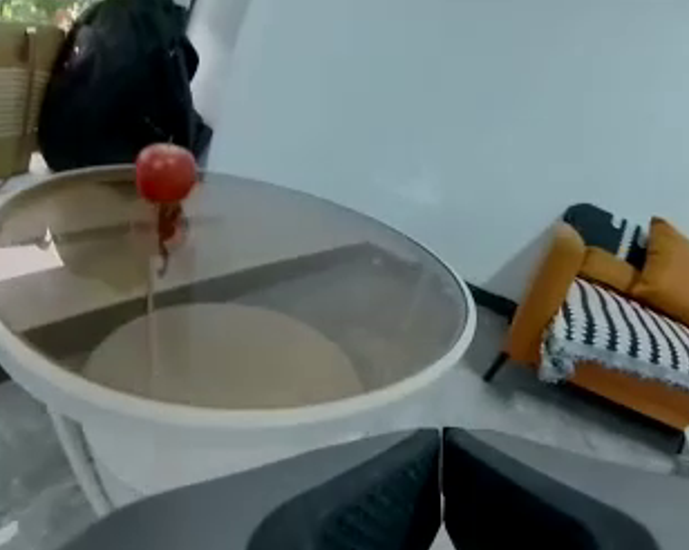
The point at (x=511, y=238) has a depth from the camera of 145 cm.
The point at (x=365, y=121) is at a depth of 124 cm.
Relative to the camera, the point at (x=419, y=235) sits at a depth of 169 cm.
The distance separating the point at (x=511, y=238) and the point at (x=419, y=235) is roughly 47 cm.
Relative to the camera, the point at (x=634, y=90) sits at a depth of 98 cm.
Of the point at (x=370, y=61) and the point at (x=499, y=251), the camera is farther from the point at (x=499, y=251).
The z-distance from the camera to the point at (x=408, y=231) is 172 cm.
